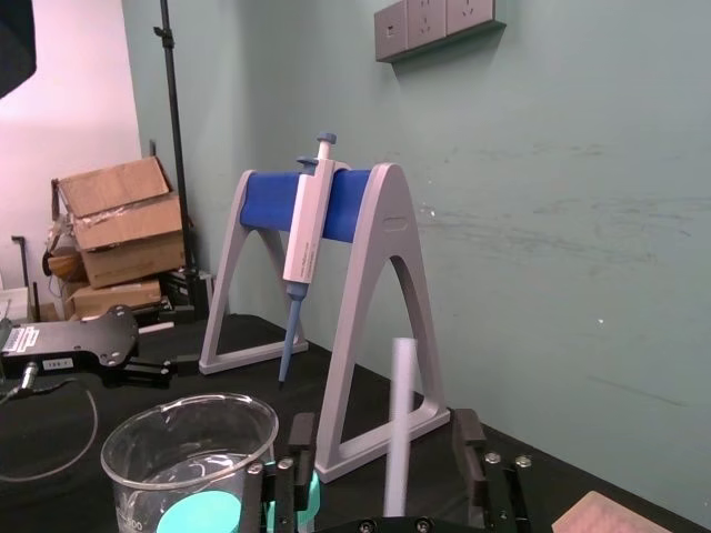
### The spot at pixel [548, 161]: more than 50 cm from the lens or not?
yes

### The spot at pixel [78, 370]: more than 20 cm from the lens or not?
yes

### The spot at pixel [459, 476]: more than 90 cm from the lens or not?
no

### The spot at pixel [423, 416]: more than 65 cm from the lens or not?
no

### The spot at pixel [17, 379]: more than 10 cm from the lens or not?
yes

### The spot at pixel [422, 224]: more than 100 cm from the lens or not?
no

